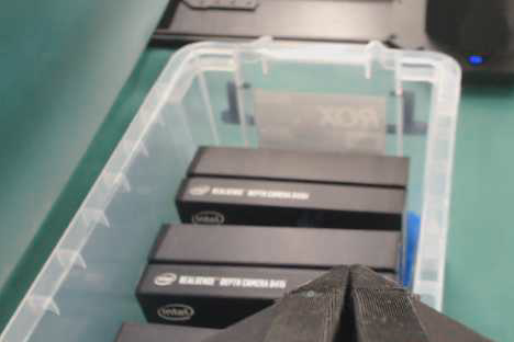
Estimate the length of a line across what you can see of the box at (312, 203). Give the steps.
True size ≈ 13.5 cm
Edges: (176, 199), (403, 207)
Size in pixels = √((403 − 176)² + (207 − 199)²) = 227 px
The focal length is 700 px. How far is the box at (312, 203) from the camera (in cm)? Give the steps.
Depth = focal length × true size ÷ size in pixels = 700 × 13.5 ÷ 227 = 41.6 cm
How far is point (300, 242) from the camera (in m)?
0.390
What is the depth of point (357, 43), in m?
0.735
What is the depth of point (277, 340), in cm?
9.8
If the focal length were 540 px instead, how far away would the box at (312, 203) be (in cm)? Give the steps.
Depth = focal length × true size ÷ size in pixels = 540 × 13.5 ÷ 227 = 32.1 cm
